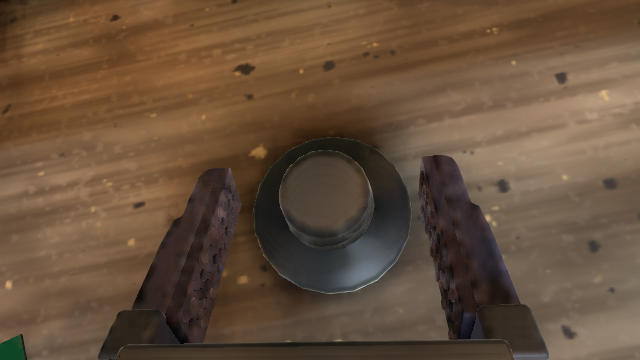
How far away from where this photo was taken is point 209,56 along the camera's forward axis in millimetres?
185

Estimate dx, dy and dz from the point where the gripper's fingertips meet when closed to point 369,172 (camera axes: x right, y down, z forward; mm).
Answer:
(16, -3, 11)

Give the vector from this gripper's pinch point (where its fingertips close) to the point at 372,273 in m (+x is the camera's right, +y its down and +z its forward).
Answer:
(0.016, 0.032, 0.005)

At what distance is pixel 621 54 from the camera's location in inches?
6.40

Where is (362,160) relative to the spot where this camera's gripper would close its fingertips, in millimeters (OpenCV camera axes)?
(14, -7, 13)

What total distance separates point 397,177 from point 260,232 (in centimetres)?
5.5

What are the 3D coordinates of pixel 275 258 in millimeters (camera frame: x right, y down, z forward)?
(-16, 28, 140)

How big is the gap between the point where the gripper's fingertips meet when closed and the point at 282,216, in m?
0.02

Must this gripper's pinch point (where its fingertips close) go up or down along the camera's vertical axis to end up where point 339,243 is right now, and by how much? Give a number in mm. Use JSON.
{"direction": "down", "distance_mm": 20}

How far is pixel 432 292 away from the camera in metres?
0.14

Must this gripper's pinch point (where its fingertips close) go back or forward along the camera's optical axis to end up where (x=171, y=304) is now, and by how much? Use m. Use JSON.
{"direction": "back", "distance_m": 0.041}

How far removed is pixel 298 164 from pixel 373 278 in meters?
0.05

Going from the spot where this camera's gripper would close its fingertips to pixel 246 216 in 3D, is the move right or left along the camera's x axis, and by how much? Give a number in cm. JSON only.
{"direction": "left", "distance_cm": 3.2}

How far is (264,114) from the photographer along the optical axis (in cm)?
17.3

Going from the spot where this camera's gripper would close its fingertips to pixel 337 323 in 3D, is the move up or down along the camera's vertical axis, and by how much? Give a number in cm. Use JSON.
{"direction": "down", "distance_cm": 5.3}

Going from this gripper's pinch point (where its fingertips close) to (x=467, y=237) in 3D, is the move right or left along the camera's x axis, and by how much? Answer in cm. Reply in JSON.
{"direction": "right", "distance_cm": 3.4}

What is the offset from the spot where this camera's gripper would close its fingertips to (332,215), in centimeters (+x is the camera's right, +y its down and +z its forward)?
(0.2, 1.0, -1.5)

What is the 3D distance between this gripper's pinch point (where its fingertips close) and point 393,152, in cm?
4.3

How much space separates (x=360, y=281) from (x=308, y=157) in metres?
0.05

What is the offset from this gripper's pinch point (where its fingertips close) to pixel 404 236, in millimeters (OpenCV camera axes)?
(28, 20, 8)
